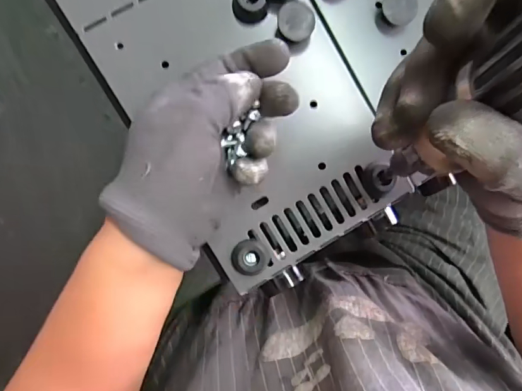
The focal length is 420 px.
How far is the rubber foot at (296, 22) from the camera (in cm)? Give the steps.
Endpoints: (296, 0), (296, 44)
Physical size ≈ 3.0 cm
Size in pixels = 44 - 0 = 44 px
Depth = focal length * physical size / size in pixels = 420 * 3.0 / 44 = 28.6 cm
